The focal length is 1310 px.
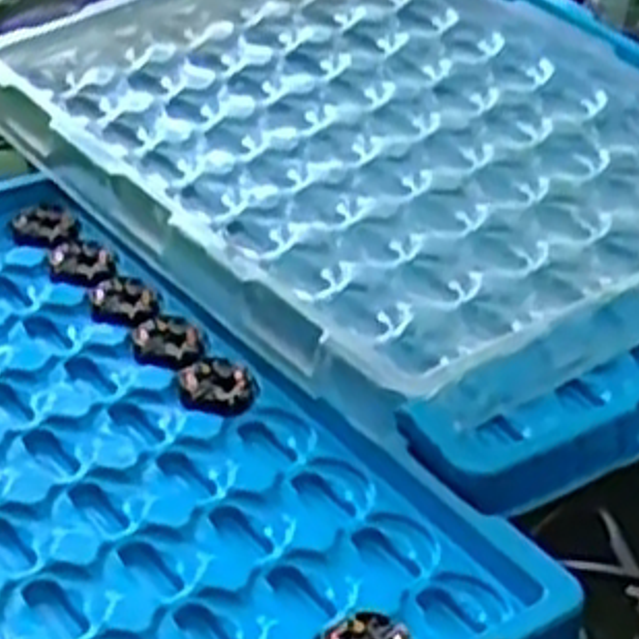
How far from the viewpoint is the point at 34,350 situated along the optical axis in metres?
0.572

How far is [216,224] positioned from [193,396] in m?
0.101

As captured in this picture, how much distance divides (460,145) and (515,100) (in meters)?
0.054

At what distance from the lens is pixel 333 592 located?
465mm

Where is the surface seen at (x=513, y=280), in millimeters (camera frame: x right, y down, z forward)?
(83, -16, 579)

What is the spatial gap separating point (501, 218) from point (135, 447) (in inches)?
8.20

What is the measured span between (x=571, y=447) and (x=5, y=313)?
0.262 metres

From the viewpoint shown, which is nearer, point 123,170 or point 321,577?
point 321,577

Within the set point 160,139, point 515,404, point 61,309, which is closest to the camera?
point 515,404

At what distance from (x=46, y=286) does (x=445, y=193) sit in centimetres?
19.4

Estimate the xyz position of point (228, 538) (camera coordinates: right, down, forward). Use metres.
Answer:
(-0.034, 0.082, 0.484)

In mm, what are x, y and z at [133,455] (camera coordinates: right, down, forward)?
(-74, 54, 517)

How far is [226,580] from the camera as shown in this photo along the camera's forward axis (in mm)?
462

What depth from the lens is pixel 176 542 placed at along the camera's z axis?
0.479 metres

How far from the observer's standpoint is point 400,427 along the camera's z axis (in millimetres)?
507

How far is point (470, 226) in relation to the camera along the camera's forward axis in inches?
24.14

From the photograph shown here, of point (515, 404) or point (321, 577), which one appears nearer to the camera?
point (321, 577)

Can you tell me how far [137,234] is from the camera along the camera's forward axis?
24.23 inches

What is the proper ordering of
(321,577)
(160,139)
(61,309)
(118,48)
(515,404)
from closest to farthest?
(321,577) < (515,404) < (61,309) < (160,139) < (118,48)

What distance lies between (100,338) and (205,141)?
13.5 centimetres

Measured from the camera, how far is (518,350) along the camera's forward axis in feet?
1.735

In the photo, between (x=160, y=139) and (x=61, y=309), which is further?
(x=160, y=139)

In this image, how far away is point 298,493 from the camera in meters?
0.511
